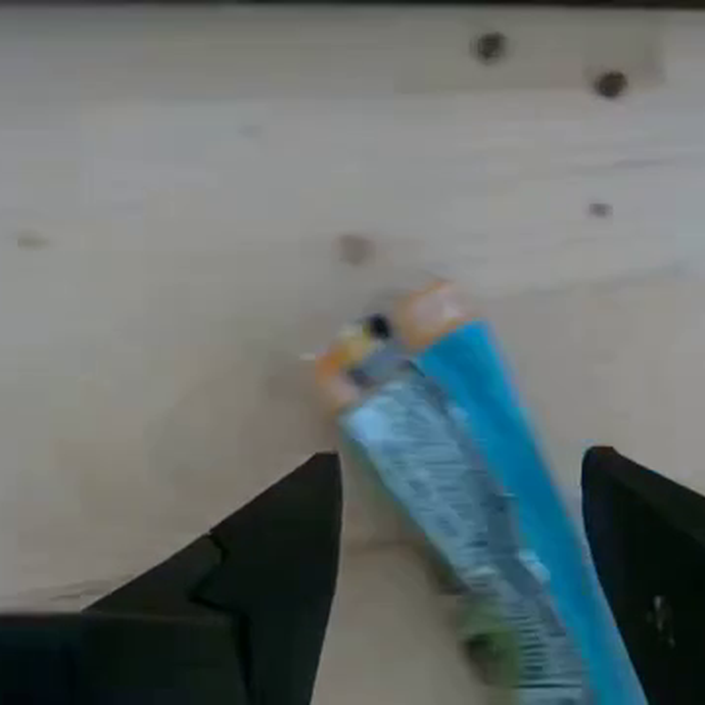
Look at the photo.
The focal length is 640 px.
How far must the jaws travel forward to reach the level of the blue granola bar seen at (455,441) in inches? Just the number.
0.6

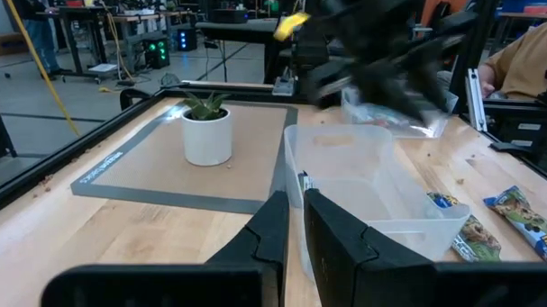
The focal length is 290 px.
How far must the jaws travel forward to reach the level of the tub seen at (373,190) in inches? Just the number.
10.3

